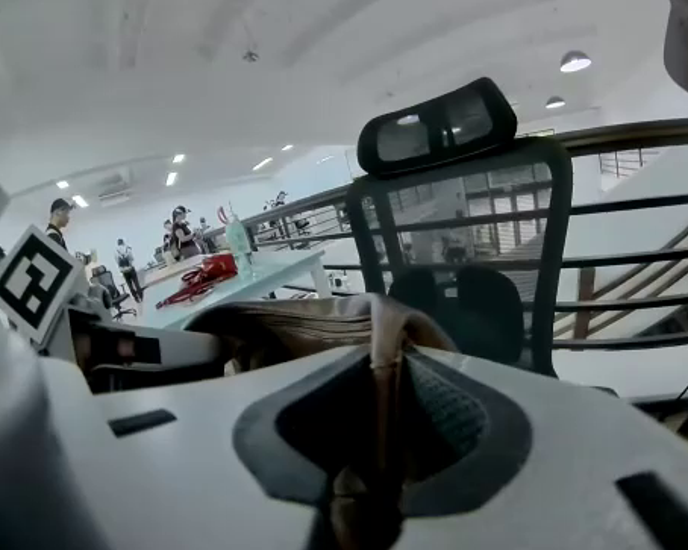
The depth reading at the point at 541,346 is 338 mm.
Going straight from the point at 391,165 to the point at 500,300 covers 380 mm.
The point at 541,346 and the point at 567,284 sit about 1847 mm from each other.
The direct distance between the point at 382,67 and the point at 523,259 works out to 4424 mm.
